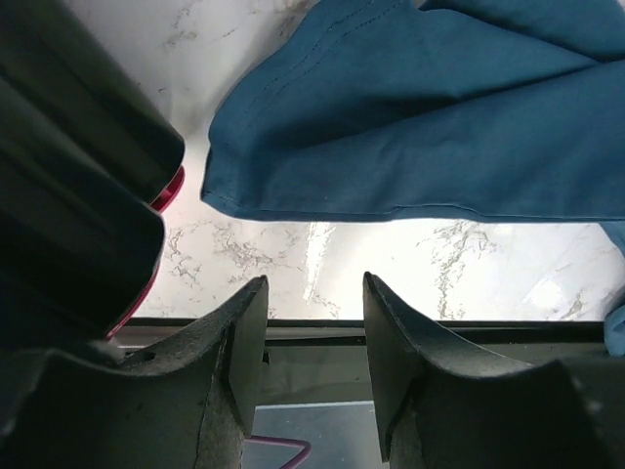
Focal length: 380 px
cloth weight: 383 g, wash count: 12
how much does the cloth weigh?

383 g

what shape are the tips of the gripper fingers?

they taper to narrow, blunt ends.

Along the line the hand is pointing, how far ahead of the fingertips does the bright sheen at <317, 249> lie?

87 mm.

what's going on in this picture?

a gripper's two dark fingers are pointed at a crumpled cloth lying on a pale marbled surface, with some dark rounded objects off to the left.

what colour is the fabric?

dark teal blue

